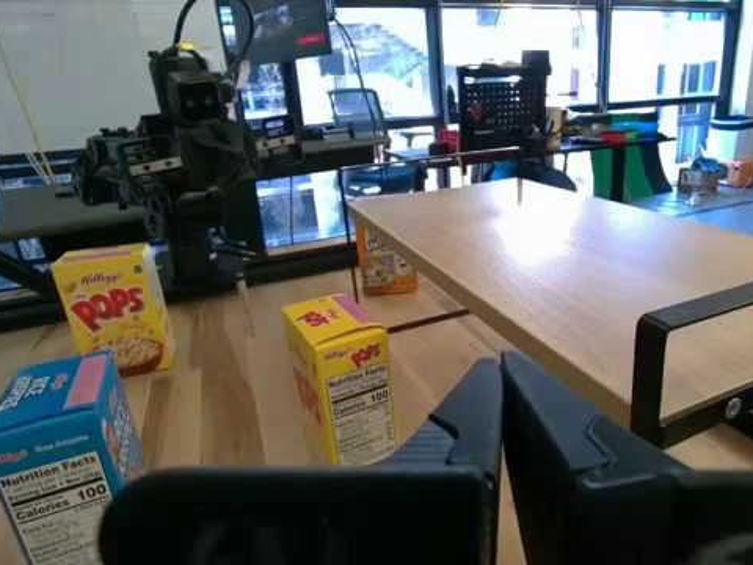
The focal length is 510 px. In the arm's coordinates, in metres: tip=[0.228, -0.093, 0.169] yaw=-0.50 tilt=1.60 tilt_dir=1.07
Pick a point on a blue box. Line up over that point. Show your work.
Blue box: at (60, 448)
Spot straight below the gripper: (503, 522)
Offset right in the image ≈ -0.186 m
Offset up in the image ≈ 0.085 m
Image right, in the arm's axes = (cos(yaw), sin(yaw)) = (cos(-0.50), sin(-0.50)) = (0.878, -0.479)
Image up, in the arm's axes = (-sin(yaw), cos(yaw)) = (0.479, 0.878)
Move = offset right × image right + offset up × image up = -0.186 × (0.878, -0.479) + 0.085 × (0.479, 0.878) = (-0.123, 0.164) m
Goal = tip + move = (0.228, -0.093) + (-0.123, 0.164) = (0.105, 0.071) m
Length of the move = √((-0.123)² + 0.164²) = 0.205 m
Lined up before the move (within 0.02 m)? 0.205 ≥ 0.02, so no
